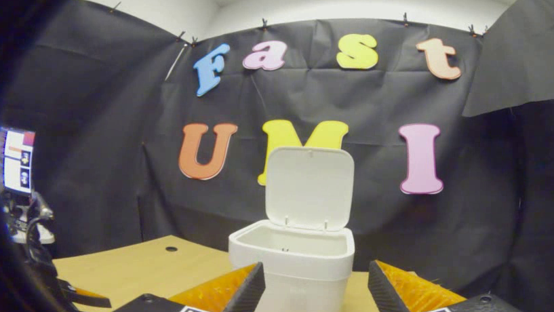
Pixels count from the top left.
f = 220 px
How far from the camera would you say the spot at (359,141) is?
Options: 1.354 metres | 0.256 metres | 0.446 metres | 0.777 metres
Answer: 0.777 metres
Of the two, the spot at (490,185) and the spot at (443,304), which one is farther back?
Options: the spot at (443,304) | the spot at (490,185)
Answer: the spot at (490,185)
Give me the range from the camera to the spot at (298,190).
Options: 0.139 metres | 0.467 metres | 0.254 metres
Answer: 0.467 metres
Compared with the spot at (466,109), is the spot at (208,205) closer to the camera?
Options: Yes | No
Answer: No
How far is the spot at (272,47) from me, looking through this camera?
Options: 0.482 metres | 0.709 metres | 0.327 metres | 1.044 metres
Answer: 1.044 metres
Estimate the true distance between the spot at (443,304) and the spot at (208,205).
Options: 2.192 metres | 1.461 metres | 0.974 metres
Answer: 0.974 metres
